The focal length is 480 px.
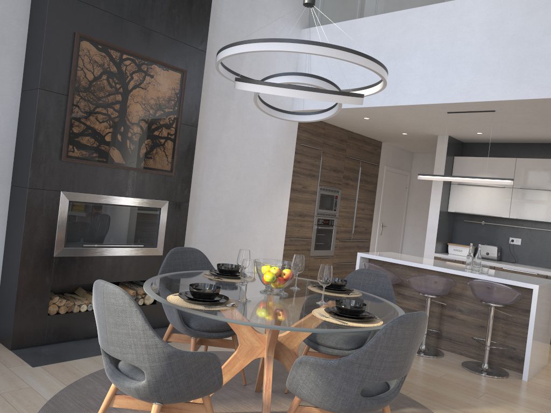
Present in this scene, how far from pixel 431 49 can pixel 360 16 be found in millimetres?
1137

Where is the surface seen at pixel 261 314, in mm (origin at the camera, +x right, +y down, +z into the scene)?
(-68, 514, 2261)

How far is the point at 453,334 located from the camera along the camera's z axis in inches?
190

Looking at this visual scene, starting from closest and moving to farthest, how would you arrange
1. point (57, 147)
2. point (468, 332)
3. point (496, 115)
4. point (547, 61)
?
point (57, 147) < point (547, 61) < point (468, 332) < point (496, 115)

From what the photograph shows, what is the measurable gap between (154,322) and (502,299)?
314 cm

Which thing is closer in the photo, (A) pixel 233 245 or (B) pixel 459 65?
(B) pixel 459 65

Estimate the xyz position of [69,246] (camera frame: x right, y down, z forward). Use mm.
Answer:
(-1634, 318, 3787)

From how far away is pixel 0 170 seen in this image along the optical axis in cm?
364

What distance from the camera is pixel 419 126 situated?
20.3 ft

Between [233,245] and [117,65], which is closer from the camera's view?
[117,65]

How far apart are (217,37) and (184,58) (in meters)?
0.83

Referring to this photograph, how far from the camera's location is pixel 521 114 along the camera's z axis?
4925 millimetres

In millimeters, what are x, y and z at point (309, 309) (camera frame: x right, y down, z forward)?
(179, 540, 2500)

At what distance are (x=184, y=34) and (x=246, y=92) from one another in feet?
4.07

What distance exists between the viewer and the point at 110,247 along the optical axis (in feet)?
13.3

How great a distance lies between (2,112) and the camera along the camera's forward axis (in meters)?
3.62

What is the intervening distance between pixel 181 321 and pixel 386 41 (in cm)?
388

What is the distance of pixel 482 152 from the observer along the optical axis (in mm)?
6881

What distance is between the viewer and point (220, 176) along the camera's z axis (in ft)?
17.5

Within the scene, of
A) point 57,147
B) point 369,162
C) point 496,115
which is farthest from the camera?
point 369,162

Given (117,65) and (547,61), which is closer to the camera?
(117,65)

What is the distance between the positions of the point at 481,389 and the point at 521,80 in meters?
2.74

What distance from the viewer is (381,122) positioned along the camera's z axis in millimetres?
6269
